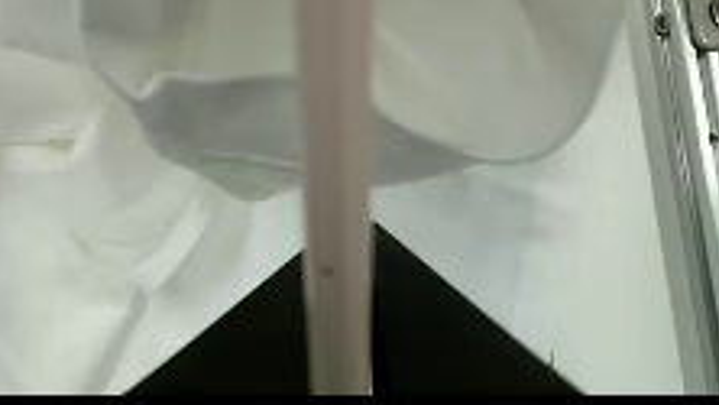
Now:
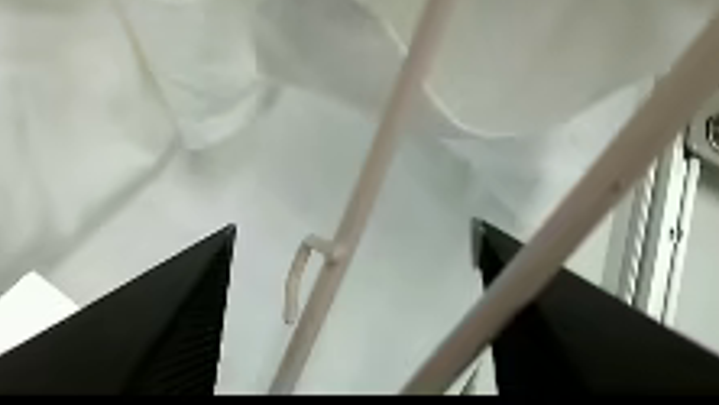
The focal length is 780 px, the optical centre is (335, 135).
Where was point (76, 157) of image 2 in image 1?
[46, 343]
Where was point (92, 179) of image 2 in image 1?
[71, 357]
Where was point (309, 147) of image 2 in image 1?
[282, 226]
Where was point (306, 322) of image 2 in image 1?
hidden
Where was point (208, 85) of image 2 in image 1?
[152, 213]
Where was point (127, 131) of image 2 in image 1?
[88, 295]
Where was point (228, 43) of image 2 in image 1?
[156, 162]
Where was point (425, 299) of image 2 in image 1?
hidden
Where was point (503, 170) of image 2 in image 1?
[502, 154]
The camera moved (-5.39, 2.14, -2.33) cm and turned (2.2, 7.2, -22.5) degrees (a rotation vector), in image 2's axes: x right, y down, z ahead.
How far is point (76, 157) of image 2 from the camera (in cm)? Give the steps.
Same point in image 1: (46, 343)
Lens distortion: small
With the camera's turn undone = (46, 343) rotated by (-2.2, -7.2, 22.5) degrees = (-142, 233)
Parallax in x = -142 − 76 = -218 px
Pixels from centre = -142 − 335 = -477 px
Depth = (focal length × move right − pixels from centre × move ahead) ÷ parallax = (780 × (-5.39) − (-477) × (-2.33)) ÷ (-218) = (-4204.2 − 1111.41) ÷ (-218) = -5315.61 ÷ (-218) = 24.4 cm
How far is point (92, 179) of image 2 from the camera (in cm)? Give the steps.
Same point in image 1: (71, 357)
Lens distortion: small
With the camera's turn undone = (71, 357) rotated by (-2.2, -7.2, 22.5) degrees = (-122, 257)
Parallax in x = -122 − 92 = -214 px
Pixels from centre = -122 − 335 = -457 px
Depth = (focal length × move right − pixels from centre × move ahead) ÷ parallax = (780 × (-5.39) − (-457) × (-2.33)) ÷ (-214) = (-4204.2 − 1064.81) ÷ (-214) = -5269.01 ÷ (-214) = 24.6 cm
